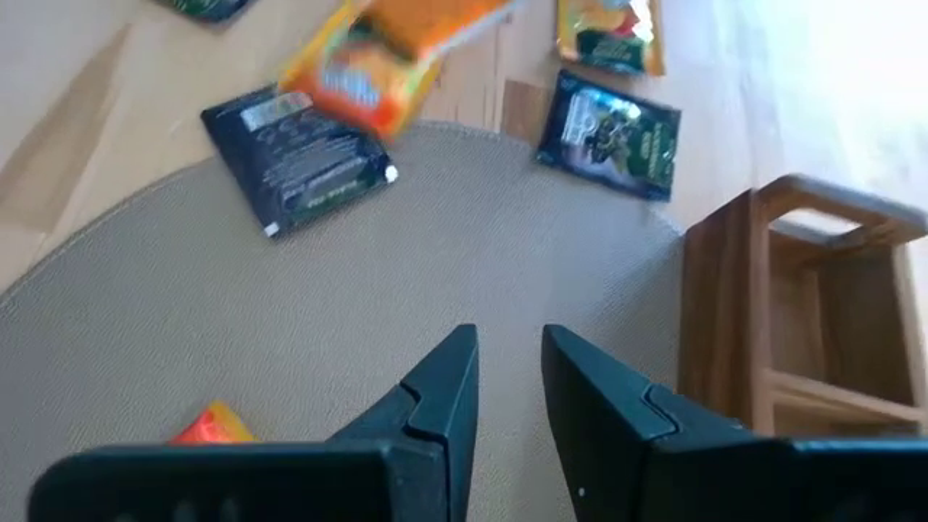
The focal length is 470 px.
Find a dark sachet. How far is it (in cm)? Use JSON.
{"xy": [611, 131], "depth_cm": 25.8}
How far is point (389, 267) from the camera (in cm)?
21.2
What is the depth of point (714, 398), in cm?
19.4
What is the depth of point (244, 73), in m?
0.233
